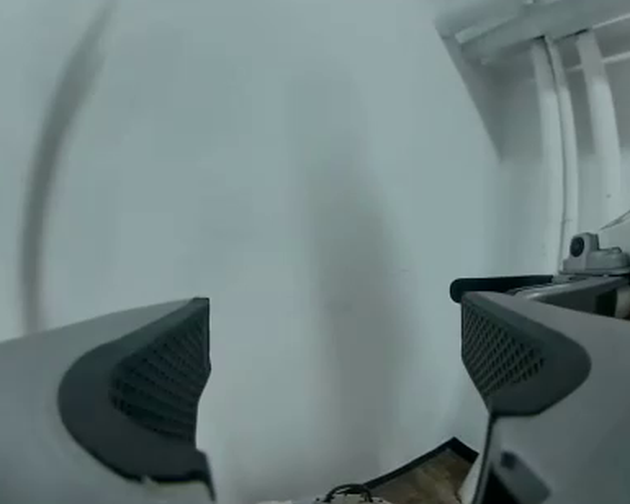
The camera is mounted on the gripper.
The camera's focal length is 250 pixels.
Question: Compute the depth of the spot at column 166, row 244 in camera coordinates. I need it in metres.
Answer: It's roughly 0.471 m from the lens.

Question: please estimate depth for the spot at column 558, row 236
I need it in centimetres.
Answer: 57.4 cm, roughly.

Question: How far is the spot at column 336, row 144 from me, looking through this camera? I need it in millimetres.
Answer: It's roughly 579 mm from the lens.

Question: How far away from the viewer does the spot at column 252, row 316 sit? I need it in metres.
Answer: The camera is 0.572 m from the spot at column 252, row 316.

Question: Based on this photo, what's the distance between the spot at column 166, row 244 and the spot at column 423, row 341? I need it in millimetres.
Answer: Roughly 829 mm in a straight line.

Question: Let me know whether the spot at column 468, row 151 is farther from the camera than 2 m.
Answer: no

